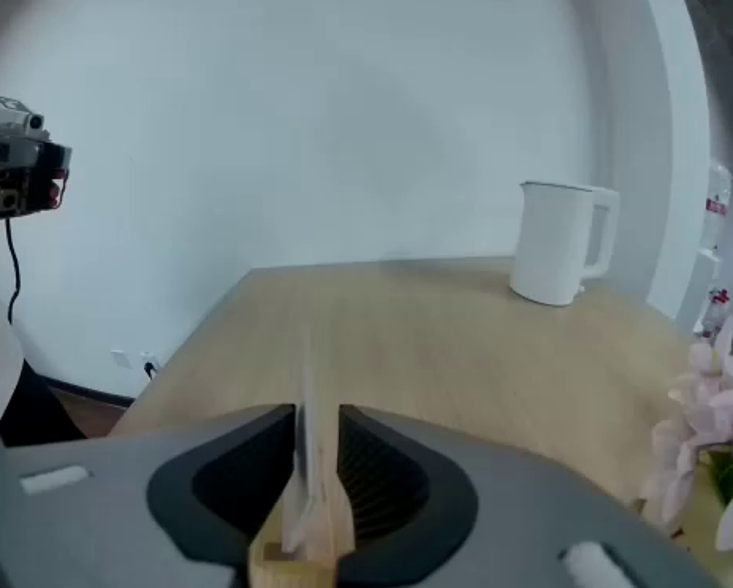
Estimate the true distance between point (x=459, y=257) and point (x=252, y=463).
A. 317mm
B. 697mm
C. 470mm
B
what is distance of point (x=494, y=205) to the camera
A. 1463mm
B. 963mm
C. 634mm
C
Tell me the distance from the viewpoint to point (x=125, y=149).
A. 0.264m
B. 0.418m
B
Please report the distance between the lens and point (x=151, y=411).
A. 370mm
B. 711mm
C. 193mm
C
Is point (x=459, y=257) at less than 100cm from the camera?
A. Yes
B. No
A
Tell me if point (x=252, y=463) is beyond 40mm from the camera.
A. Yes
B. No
A
